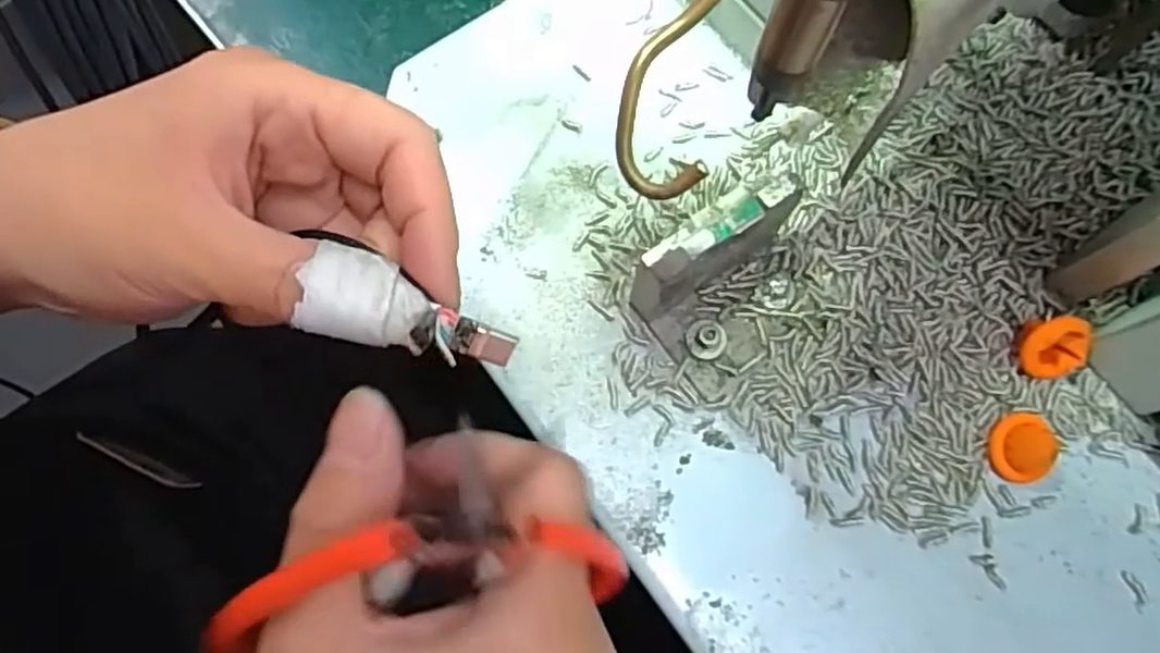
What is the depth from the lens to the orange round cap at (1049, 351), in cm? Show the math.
Edges: (1016, 347), (1090, 347)
True size across the line of sight ≈ 2.2 cm
Size in pixels = 1090 - 1016 = 74 px
Focal length ≈ 750 px
Depth = focal length × true size / size in pixels = 750 × 2.2 / 74 = 22.3 cm
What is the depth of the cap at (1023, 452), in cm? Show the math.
Edges: (986, 447), (1059, 447)
True size across the line of sight ≈ 2.1 cm
Size in pixels = 1059 - 986 = 73 px
Depth = focal length × true size / size in pixels = 750 × 2.1 / 73 = 21.6 cm
